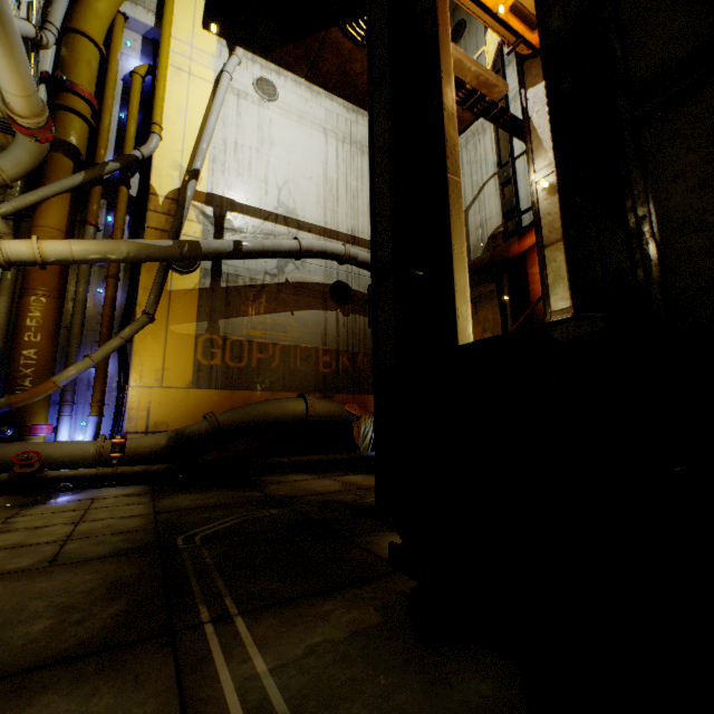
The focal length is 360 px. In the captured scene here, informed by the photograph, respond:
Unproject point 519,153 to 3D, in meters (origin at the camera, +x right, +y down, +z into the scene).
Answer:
(4.97, -6.23, 10.93)

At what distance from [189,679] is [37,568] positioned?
213 centimetres

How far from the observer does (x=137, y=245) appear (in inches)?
305

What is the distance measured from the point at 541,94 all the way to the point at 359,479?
8.78 metres

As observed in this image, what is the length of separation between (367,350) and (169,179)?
737 centimetres

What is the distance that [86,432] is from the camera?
782 cm

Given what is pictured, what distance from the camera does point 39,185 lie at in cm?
795

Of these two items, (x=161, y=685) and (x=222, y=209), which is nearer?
(x=161, y=685)

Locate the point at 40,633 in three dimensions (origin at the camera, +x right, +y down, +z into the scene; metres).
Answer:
(-1.65, 1.44, 1.86)

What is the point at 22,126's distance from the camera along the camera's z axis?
6.65 metres

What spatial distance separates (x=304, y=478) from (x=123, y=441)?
3507 millimetres

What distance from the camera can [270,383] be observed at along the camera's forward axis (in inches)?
392

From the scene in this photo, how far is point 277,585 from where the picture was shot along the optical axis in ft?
7.82

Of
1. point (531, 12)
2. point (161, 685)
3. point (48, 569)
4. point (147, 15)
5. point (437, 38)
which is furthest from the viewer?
point (147, 15)

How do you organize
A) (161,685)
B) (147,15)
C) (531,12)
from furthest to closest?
(147,15)
(531,12)
(161,685)

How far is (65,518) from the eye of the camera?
13.8ft

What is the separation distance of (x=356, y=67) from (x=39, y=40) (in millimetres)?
6087

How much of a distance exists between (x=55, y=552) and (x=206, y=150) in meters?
9.92

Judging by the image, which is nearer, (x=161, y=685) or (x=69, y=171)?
(x=161, y=685)

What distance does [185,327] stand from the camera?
9086 mm

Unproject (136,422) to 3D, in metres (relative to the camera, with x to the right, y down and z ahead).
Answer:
(-5.08, 1.50, 8.23)

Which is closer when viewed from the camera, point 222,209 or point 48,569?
point 48,569

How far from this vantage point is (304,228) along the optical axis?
37.2 feet
